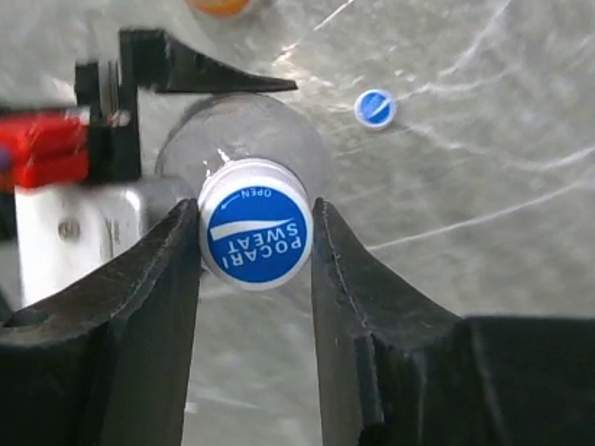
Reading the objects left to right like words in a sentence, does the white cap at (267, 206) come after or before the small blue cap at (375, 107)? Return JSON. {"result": "before"}
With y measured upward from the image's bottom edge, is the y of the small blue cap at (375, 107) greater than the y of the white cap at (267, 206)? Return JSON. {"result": "yes"}
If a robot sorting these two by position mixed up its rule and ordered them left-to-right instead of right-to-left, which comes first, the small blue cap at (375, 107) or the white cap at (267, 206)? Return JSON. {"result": "the white cap"}
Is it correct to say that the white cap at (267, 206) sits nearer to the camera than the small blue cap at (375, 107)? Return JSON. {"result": "yes"}
